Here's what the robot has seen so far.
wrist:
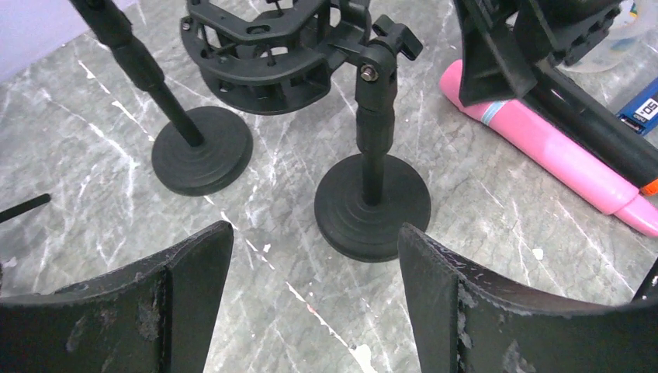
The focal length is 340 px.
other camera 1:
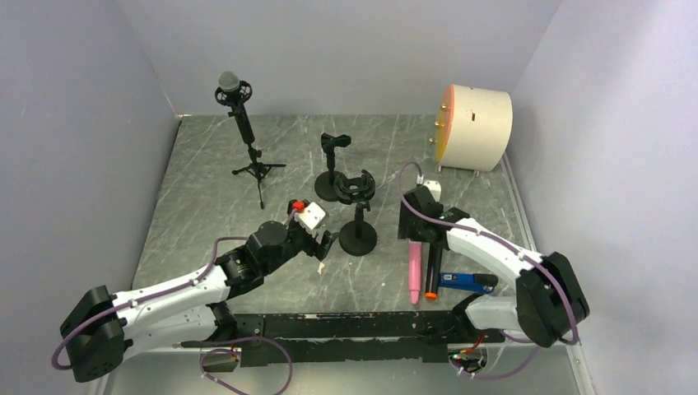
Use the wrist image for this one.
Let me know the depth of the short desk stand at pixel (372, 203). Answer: about 30.2 centimeters
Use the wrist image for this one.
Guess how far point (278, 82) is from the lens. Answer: about 15.7 centimeters
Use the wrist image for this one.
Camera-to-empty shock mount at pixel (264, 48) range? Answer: about 15.6 centimeters
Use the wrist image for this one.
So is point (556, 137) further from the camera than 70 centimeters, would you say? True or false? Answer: false
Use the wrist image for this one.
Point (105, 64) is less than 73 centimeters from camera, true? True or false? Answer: true
